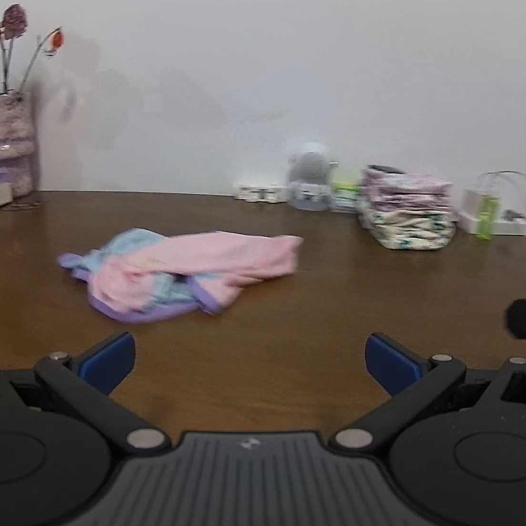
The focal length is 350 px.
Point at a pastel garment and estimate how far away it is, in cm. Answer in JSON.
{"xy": [168, 277], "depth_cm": 34.8}
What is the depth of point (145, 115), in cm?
69.8
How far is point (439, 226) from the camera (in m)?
0.532
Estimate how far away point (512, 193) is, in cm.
71.7
